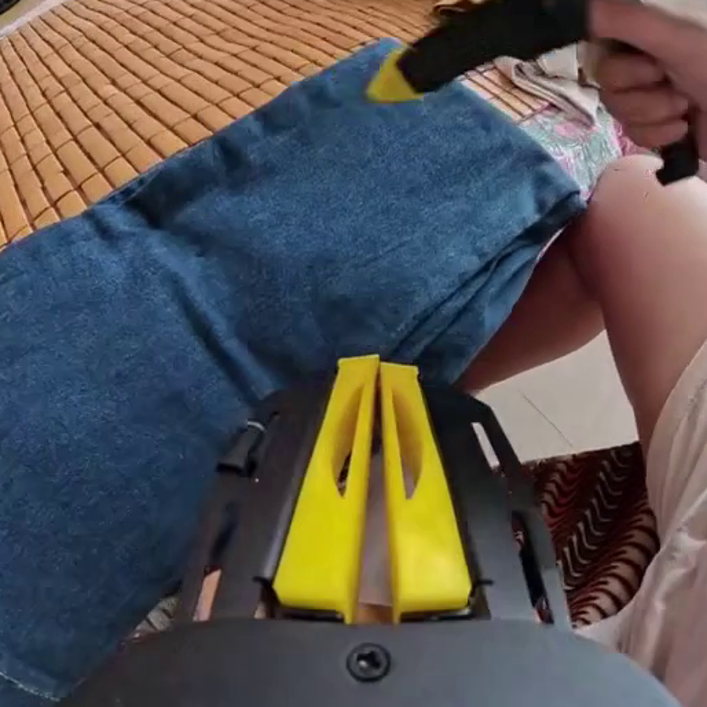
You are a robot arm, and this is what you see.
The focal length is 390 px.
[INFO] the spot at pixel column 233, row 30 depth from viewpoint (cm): 36
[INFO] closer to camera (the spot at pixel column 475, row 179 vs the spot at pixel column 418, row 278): spot at pixel column 418, row 278
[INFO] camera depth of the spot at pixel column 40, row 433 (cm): 18
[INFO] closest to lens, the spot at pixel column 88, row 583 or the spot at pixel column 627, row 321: spot at pixel column 88, row 583
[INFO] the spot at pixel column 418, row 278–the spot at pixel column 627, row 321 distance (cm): 20
